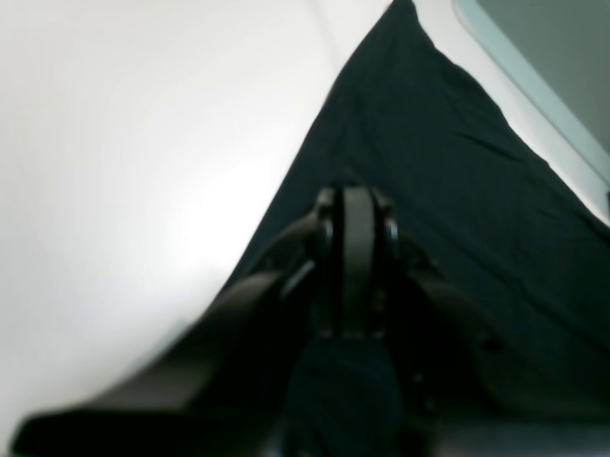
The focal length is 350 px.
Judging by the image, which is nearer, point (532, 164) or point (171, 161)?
point (171, 161)

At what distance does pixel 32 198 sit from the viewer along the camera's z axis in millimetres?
182

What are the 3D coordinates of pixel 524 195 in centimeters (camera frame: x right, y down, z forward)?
(24.8, -3.7, 36.4)

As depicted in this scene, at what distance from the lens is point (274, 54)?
26.4cm

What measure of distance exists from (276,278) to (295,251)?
1.1 cm

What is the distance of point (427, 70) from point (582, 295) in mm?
314

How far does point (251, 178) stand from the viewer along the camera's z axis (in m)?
0.233

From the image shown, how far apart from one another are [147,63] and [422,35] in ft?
0.875

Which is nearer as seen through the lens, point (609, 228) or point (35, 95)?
point (35, 95)

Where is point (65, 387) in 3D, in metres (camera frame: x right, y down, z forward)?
(-0.107, 0.072, 0.167)

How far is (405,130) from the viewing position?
30.6 cm

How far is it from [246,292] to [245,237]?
0.147 meters

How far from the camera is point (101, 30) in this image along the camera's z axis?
214mm

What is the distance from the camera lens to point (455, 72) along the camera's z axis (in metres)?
0.355

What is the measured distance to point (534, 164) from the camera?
0.387 meters

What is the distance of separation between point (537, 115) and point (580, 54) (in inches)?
3.36

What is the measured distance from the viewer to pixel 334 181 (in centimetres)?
26.2

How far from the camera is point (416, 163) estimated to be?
0.991 feet

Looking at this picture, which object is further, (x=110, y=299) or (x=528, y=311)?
(x=528, y=311)

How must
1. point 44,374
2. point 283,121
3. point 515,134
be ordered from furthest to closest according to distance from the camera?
point 515,134 → point 283,121 → point 44,374

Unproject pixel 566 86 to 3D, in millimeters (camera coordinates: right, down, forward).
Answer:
(350, -191, 424)

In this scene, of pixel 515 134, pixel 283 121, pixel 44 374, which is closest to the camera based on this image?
pixel 44 374

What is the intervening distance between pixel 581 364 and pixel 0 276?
1.590 ft
